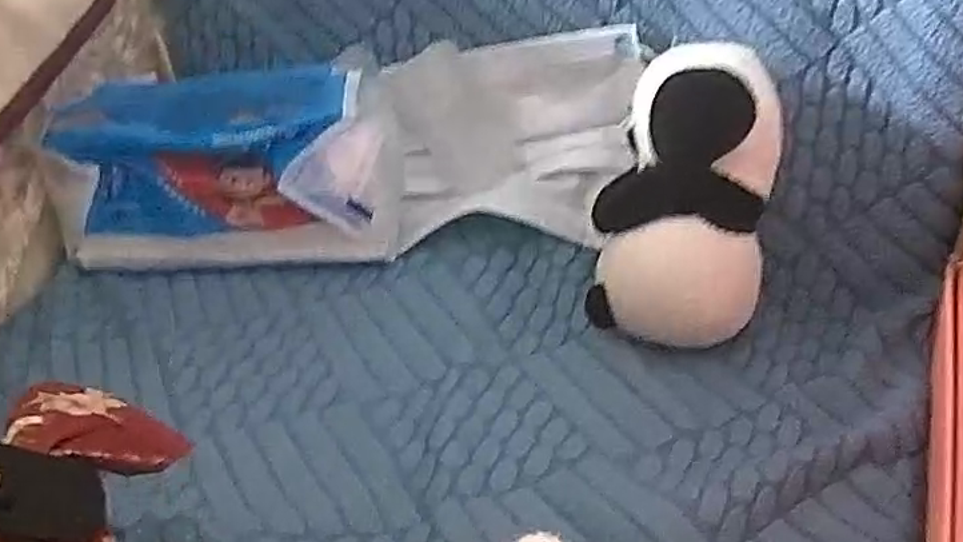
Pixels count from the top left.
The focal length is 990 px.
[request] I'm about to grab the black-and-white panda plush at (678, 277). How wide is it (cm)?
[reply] ~5.2 cm
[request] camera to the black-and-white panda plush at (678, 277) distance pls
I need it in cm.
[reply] ~33.2 cm
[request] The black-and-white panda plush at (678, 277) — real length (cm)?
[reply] ~10.5 cm
